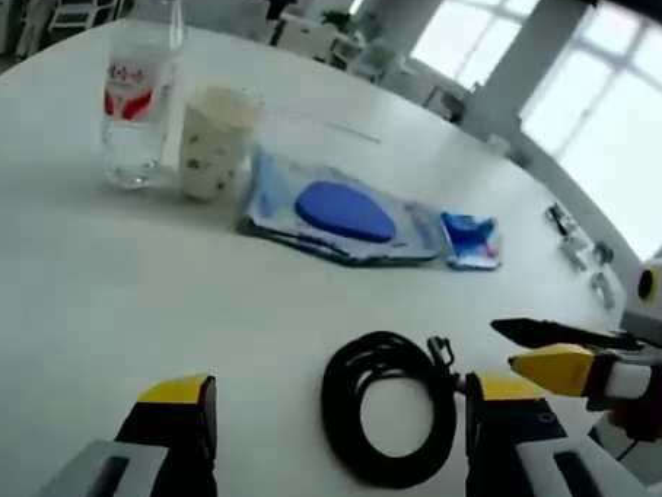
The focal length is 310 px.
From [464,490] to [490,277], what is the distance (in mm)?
287

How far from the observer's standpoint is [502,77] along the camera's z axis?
7.924ft

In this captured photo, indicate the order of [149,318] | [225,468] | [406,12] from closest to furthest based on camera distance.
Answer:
1. [225,468]
2. [149,318]
3. [406,12]

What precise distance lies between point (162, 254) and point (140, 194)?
0.224ft

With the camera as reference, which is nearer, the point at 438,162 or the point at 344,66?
the point at 438,162

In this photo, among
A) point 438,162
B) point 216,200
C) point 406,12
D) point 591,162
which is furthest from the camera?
point 406,12

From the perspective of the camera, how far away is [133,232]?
0.634ft

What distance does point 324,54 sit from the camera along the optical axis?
274.2cm

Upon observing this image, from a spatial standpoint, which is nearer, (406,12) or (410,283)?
(410,283)

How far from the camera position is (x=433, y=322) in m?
0.27

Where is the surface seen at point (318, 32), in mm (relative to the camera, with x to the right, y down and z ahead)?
(-125, -2162, 2562)

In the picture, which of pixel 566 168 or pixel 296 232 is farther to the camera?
pixel 566 168

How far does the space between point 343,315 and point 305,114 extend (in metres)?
0.39

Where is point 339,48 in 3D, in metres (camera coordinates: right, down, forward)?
(0.084, -2.099, 2.774)

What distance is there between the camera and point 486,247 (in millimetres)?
419

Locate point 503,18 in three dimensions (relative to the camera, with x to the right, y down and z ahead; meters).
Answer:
(1.940, -2.582, 2.341)

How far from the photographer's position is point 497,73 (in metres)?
2.46

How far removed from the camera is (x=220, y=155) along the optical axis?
215 millimetres

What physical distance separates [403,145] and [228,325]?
0.54 m

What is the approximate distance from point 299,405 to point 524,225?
2.312 feet

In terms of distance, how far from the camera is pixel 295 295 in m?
0.22

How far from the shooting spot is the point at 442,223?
13.81 inches

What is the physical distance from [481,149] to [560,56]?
6.788ft
